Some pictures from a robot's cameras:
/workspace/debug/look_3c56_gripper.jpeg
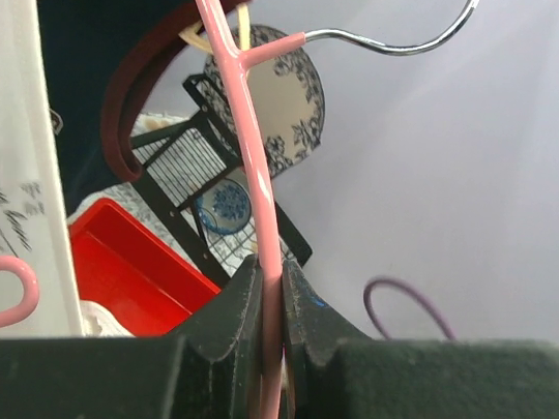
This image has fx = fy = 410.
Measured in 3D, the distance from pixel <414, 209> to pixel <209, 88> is 20 in.
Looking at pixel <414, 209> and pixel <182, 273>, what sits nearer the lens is pixel <182, 273>.
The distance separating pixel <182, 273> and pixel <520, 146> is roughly 25 in.
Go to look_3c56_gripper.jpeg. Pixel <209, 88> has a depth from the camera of 25 in.
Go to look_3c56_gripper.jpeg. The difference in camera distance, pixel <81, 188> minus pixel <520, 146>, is -12 in.
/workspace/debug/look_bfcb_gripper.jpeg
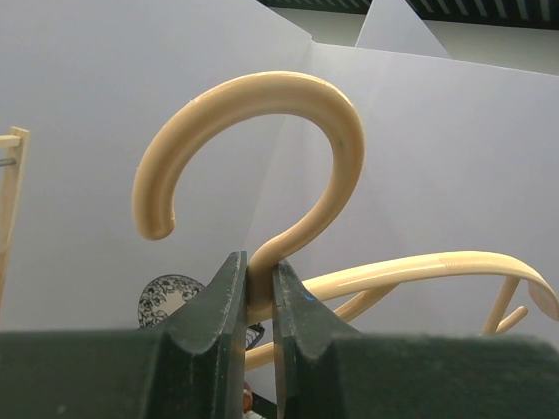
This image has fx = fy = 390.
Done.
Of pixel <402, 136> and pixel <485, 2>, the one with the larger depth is pixel <485, 2>.
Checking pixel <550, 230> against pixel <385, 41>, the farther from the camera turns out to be pixel <385, 41>.
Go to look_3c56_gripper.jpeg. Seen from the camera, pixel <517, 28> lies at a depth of 29 in.
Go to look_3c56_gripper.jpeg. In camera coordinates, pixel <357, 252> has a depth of 38 in.
